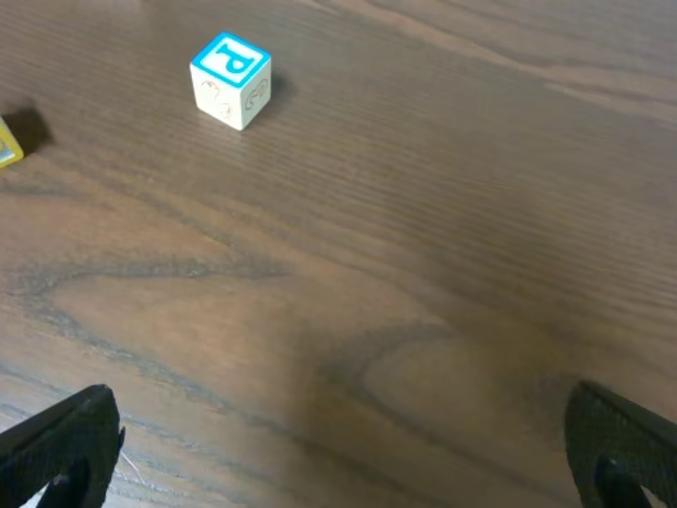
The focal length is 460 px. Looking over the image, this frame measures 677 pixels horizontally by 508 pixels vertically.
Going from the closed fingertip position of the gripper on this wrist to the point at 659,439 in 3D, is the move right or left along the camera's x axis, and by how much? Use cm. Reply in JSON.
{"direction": "right", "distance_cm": 5.0}

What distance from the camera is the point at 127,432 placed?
0.576ft

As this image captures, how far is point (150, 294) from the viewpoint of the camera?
20.0 centimetres

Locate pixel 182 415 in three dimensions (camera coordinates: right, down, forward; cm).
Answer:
(-6.2, 6.4, 18.1)

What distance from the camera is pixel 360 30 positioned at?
11.38 inches

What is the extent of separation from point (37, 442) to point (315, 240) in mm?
159

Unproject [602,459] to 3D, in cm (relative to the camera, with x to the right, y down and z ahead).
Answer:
(4.7, 3.6, 8.1)

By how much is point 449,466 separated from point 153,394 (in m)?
0.124

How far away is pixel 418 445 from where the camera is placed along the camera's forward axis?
0.190 metres

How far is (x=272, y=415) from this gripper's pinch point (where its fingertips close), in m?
0.100

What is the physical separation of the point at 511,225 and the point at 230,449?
0.573 feet

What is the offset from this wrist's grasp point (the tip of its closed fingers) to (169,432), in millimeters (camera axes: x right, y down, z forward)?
(-65, 35, 83)

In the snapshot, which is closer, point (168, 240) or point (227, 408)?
point (227, 408)

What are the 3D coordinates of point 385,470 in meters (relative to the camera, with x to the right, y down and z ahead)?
(0.019, 0.087, 0.184)

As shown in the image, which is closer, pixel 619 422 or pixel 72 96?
pixel 619 422

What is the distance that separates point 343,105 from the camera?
0.856 ft

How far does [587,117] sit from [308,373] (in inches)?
9.23

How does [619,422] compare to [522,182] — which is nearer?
[619,422]

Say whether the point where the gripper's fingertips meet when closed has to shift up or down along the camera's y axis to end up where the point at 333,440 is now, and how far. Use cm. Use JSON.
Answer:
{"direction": "down", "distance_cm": 4.1}

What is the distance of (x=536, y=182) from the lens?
0.258 meters

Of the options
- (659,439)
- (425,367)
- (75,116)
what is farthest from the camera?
(75,116)

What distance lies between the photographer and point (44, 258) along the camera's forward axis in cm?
19.9

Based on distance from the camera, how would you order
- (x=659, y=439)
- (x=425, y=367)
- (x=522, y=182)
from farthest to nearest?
1. (x=522, y=182)
2. (x=425, y=367)
3. (x=659, y=439)

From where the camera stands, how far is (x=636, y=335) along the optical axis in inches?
8.90

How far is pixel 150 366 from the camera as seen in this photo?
187mm

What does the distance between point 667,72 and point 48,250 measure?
0.395 m

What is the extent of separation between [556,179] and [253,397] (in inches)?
7.96
